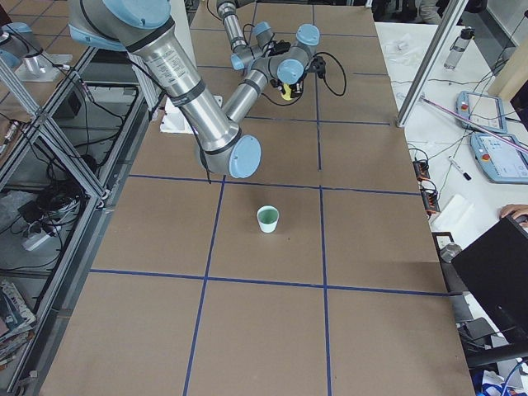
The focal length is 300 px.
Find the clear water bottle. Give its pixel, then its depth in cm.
(458, 48), 182.5 cm
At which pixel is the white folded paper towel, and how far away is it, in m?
(459, 215), 1.264 m
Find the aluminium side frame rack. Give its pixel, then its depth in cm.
(64, 157), 175.9 cm
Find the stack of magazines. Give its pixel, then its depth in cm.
(17, 322), 151.4 cm
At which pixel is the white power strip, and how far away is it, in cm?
(29, 244), 186.3 cm
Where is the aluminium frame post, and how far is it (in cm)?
(454, 14), 101.6 cm
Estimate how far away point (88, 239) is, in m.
2.021
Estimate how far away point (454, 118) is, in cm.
162.1
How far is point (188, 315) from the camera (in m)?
0.954
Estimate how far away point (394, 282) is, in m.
1.015
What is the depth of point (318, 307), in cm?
96.8
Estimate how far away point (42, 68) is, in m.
1.707
